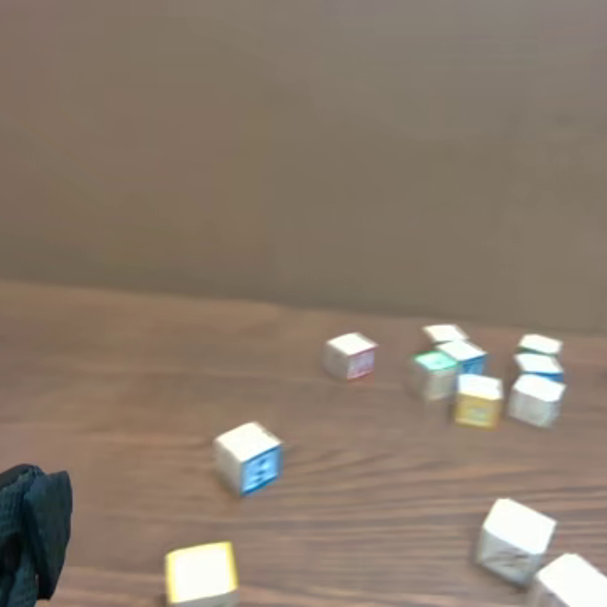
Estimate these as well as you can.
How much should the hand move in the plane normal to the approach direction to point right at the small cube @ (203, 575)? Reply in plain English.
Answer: Aligning the claw with the small cube @ (203, 575) in the gripper's own frame takes 5.8 cm to the left and 16.4 cm down.
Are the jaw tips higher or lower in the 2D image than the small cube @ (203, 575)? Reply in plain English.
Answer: The jaw tips are higher in the 2D image.
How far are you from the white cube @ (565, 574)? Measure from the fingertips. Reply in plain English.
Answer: The Euclidean distance from the gripper fingertips to the white cube @ (565, 574) is 25.5 cm.
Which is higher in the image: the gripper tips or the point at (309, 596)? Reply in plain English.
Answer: In the image, the gripper tips appear higher than the point at (309, 596).
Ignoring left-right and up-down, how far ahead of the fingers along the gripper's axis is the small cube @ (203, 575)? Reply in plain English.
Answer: The along-axis distance from the fingertips to the small cube @ (203, 575) works out to 11.0 cm.
